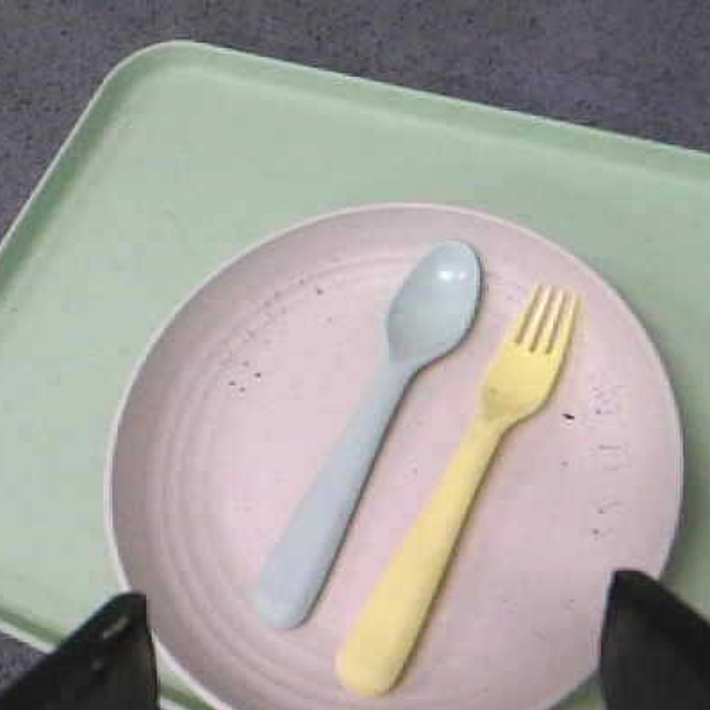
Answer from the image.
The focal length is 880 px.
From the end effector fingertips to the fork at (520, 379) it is twenty-two centimetres.
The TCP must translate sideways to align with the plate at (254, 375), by five centimetres left.
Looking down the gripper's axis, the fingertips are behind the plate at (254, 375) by twenty-four centimetres.
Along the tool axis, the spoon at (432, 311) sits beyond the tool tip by twenty-four centimetres.
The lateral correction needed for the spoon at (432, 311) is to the right.
